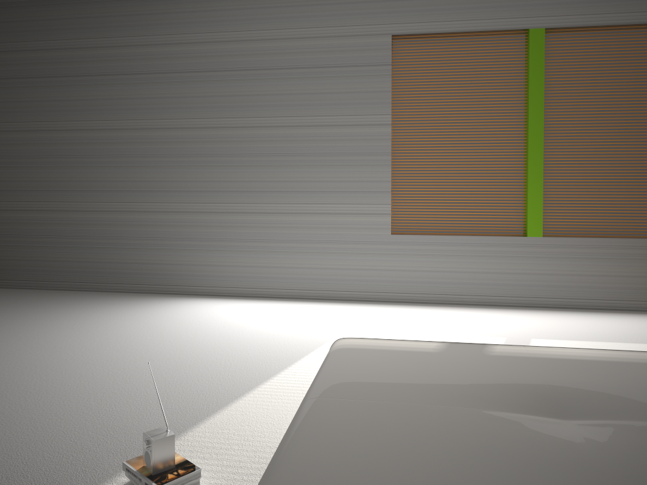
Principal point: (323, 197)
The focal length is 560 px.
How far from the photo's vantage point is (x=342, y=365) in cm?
203

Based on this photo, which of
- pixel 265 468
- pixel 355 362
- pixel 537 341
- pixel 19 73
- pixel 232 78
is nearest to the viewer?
pixel 355 362

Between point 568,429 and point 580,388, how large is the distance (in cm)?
32

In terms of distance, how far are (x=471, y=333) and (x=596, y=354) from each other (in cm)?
226

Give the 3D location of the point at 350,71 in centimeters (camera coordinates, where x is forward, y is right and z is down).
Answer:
(546, 27, -124)

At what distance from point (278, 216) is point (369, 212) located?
92 cm

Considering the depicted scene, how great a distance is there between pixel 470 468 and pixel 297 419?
1.66 feet

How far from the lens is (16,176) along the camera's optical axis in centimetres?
612

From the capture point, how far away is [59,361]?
145 inches

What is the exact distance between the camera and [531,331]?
4399 millimetres

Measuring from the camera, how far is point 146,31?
5807mm

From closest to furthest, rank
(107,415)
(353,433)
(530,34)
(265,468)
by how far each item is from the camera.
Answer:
(353,433), (265,468), (107,415), (530,34)

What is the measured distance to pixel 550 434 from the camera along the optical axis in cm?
149

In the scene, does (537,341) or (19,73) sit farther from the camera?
(19,73)

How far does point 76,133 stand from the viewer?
5.98 metres

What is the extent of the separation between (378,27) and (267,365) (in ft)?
11.1

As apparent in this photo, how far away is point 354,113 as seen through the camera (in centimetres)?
547

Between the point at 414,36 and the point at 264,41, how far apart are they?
1488mm

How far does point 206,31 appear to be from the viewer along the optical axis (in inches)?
224

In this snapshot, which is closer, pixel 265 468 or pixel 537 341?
pixel 265 468

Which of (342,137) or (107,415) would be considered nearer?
(107,415)

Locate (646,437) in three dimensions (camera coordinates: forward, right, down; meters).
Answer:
(1.47, 0.85, 0.63)

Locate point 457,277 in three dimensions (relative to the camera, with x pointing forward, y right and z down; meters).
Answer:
(5.35, 1.28, 0.76)
